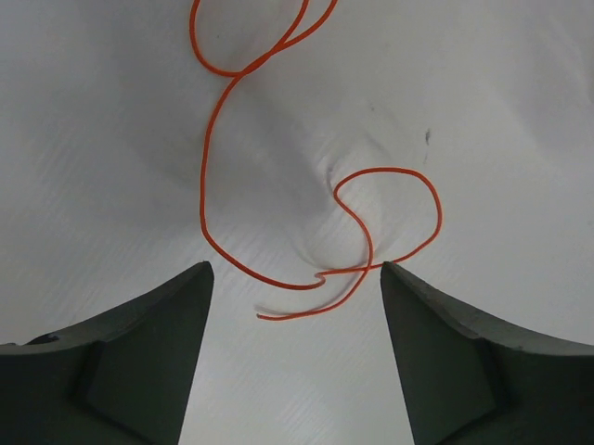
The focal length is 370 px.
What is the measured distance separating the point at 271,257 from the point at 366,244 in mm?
48

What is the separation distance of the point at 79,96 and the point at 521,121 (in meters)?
0.195

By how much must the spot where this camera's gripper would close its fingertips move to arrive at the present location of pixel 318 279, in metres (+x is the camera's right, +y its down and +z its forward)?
(0.012, 0.009, 0.038)

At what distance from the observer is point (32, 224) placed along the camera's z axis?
0.148m

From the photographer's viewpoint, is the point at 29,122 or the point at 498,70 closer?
the point at 29,122

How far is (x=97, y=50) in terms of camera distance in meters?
0.129

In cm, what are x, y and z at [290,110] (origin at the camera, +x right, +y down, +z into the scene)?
(-0.4, -4.9, 15.2)

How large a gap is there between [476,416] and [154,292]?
90 millimetres

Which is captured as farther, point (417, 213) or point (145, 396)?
point (417, 213)

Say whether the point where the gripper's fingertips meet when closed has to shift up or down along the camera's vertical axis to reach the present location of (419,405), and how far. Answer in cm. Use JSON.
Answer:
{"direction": "down", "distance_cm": 3.7}

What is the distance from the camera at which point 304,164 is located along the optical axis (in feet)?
0.533

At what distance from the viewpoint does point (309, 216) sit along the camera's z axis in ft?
0.567

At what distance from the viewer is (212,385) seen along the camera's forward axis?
20.1 cm

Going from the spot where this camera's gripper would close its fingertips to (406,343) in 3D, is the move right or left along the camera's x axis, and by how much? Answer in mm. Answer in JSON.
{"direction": "right", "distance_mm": 40}

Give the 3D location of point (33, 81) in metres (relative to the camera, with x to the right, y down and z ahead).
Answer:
(-0.095, -0.053, 0.129)

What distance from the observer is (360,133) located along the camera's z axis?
0.162 meters

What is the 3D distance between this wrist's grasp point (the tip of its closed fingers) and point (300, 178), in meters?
0.042

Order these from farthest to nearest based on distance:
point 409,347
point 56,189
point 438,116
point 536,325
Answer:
point 536,325 → point 438,116 → point 56,189 → point 409,347

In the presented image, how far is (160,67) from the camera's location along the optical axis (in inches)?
5.34

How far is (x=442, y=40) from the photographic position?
0.503ft

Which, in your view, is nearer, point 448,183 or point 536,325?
point 448,183

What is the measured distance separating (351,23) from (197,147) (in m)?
0.079

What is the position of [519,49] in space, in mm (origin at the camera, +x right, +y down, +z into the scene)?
(99, -80, 162)

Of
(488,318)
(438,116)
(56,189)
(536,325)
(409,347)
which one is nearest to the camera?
(488,318)

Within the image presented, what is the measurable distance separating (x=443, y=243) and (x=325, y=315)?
2.93 inches

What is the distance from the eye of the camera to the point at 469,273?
0.208 meters

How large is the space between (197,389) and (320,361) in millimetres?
71
